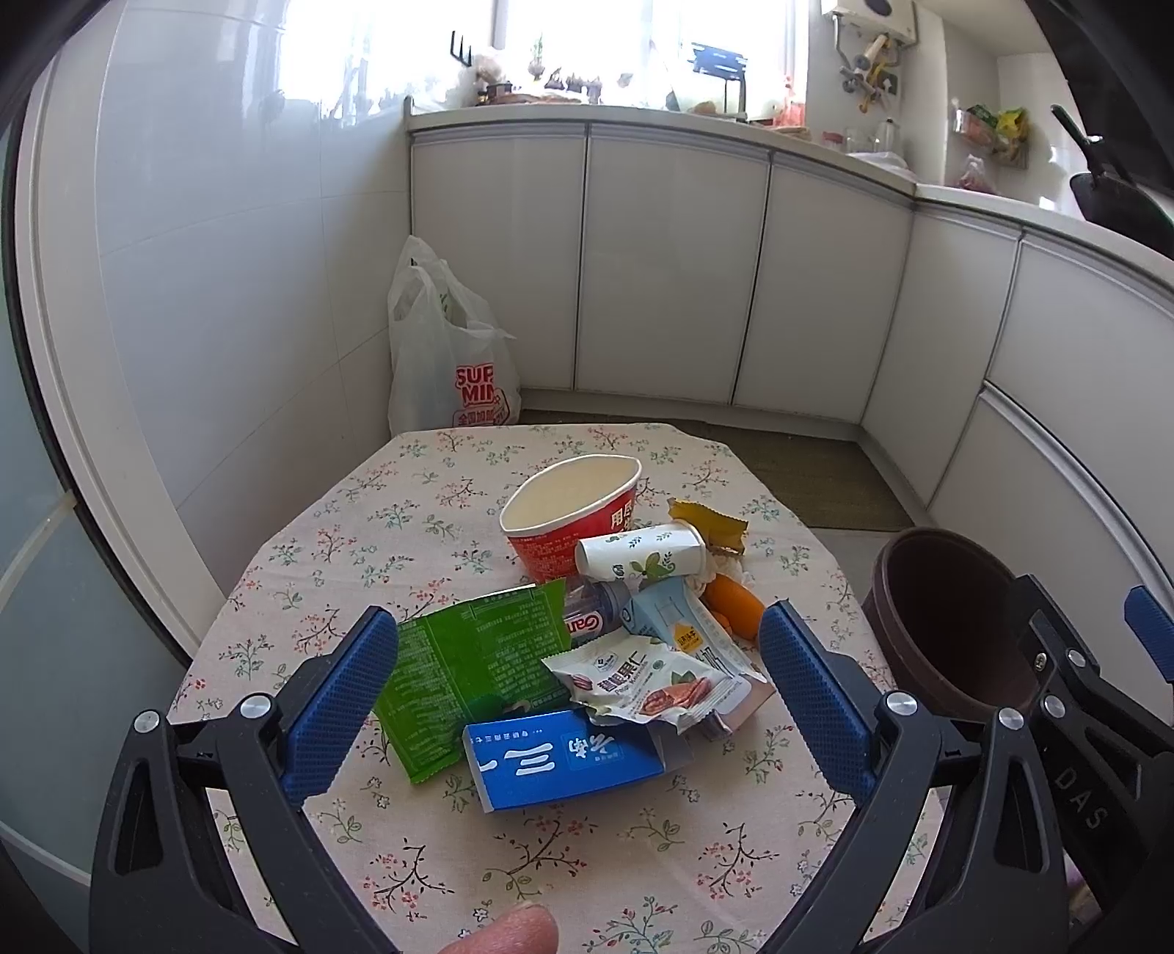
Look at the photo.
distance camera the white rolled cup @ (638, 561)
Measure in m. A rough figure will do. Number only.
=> 0.31
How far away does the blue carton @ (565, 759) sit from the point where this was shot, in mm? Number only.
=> 225
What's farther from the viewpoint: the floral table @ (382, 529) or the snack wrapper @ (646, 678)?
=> floral table
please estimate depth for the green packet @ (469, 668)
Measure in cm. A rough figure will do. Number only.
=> 26
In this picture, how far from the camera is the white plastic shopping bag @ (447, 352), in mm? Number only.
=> 865
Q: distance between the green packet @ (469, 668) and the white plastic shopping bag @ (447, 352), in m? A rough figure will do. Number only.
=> 0.74
